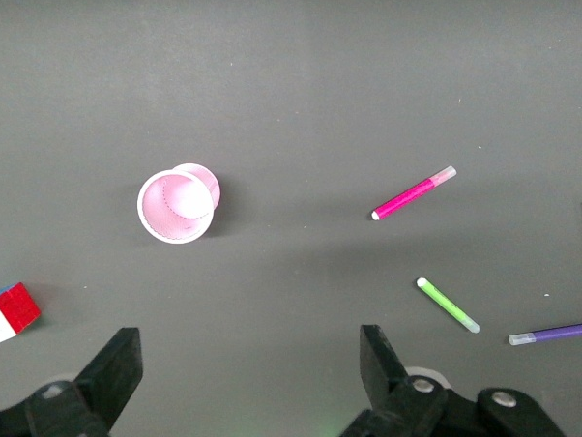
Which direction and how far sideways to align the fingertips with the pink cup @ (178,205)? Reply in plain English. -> 5.1 in to the left to line up with the pink cup @ (178,205).
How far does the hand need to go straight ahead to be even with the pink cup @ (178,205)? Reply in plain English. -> 14.8 in or so.
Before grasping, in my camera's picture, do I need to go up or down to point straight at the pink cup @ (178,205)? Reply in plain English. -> It's up.
